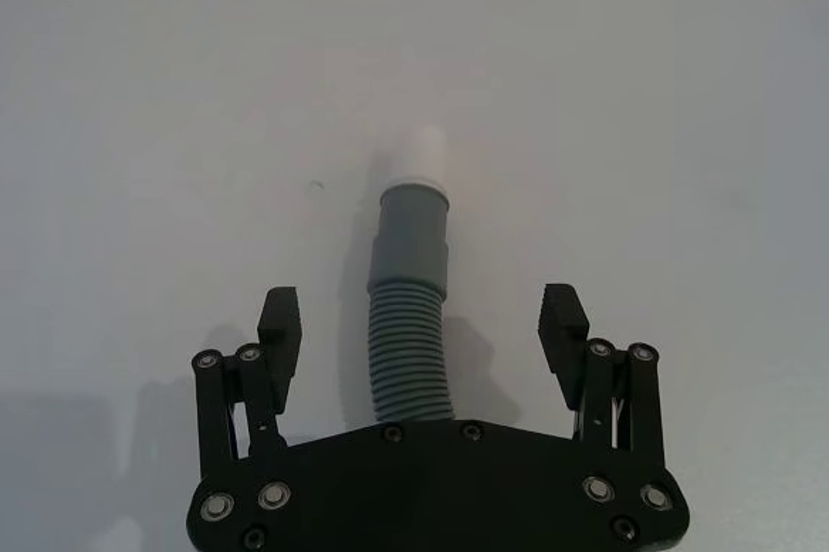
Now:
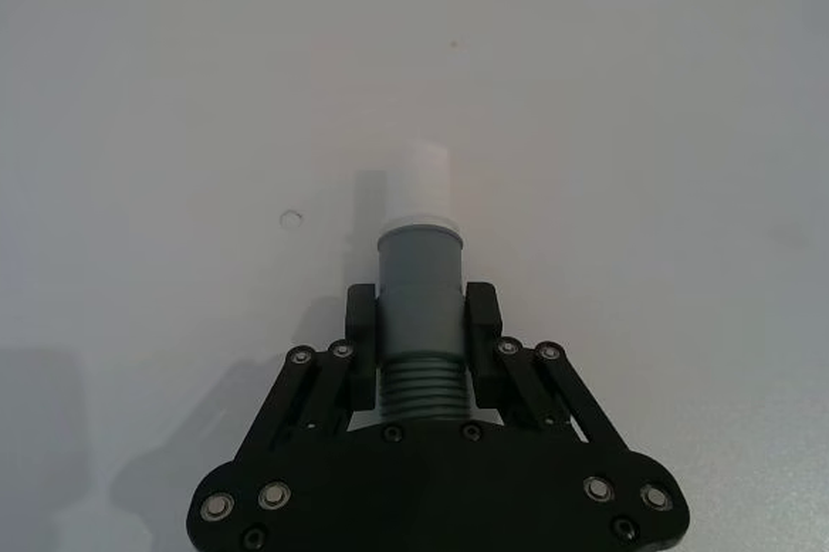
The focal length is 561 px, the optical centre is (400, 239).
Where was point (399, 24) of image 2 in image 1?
[407, 36]
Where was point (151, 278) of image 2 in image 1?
[202, 236]
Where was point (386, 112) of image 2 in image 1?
[394, 107]
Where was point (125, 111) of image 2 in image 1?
[184, 109]
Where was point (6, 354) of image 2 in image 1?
[91, 290]
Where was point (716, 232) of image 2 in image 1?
[670, 198]
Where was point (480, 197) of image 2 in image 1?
[469, 173]
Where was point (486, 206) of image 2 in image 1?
[474, 179]
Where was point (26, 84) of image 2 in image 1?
[108, 89]
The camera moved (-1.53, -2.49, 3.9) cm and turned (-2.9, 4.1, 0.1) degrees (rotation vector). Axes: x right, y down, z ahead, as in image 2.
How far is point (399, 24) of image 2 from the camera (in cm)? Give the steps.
Match in image 1: (407, 36)
Lens distortion: small
With the camera's turn undone = (407, 36) rotated by (2.9, -4.1, -0.1) degrees = (366, 3)
Shift in x = 366 - 399 = -33 px
Pixels from centre = 366 - 400 = -34 px
Depth = (focal length * move right - pixels from centre * move ahead) / shift = (561 * (-1.53) - (-34) * 3.9) / (-33) = (-858.33 - (-132.6)) / (-33) = -725.73 / (-33) = 22.0 cm
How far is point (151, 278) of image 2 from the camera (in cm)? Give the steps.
Match in image 1: (202, 236)
Lens distortion: small
With the camera's turn undone = (202, 236) rotated by (2.9, -4.1, -0.1) degrees = (155, 207)
Shift in y = 207 - 278 = -71 px
Pixels from centre = 207 - 239 = -32 px
Depth = (focal length * move down - pixels from centre * move ahead) / shift = (561 * (-2.49) - (-32) * 3.9) / (-71) = (-1396.89 - (-124.8)) / (-71) = -1272.09 / (-71) = 17.9 cm
